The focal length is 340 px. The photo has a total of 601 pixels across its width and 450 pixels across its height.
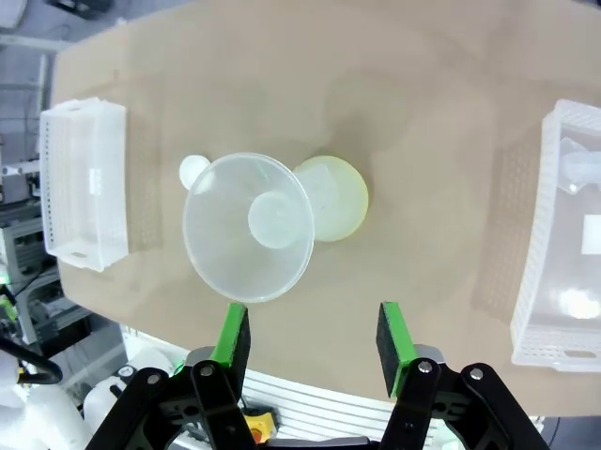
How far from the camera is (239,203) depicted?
0.884 ft

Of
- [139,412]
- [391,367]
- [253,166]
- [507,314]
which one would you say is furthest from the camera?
[507,314]

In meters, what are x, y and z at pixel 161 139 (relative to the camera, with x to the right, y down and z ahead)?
(-0.222, -0.143, 0.496)

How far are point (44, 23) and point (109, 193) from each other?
267.2 centimetres

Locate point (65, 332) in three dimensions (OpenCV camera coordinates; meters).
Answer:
(-1.570, 0.684, 1.816)

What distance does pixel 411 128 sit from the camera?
37.6 centimetres

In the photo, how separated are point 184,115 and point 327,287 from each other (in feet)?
1.070

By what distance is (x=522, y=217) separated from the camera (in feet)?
1.143

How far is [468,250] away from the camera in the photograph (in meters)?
0.379

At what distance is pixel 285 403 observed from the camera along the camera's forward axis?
684 mm

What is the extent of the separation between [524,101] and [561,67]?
7.7 cm

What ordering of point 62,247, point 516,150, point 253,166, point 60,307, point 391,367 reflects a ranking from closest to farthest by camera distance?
point 391,367 < point 253,166 < point 516,150 < point 62,247 < point 60,307

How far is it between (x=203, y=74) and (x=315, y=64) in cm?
17.0

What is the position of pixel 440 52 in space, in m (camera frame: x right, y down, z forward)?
(0.166, -0.211, 0.346)

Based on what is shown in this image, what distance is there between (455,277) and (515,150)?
0.559 feet

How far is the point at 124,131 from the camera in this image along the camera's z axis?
1.699 ft

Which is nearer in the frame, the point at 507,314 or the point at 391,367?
the point at 391,367

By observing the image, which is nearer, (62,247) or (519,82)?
(519,82)

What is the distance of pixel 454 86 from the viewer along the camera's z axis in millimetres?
349

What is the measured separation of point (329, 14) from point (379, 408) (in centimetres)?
68.7

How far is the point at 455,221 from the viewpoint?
0.379m

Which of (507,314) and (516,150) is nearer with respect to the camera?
(516,150)

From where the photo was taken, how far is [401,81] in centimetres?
36.9
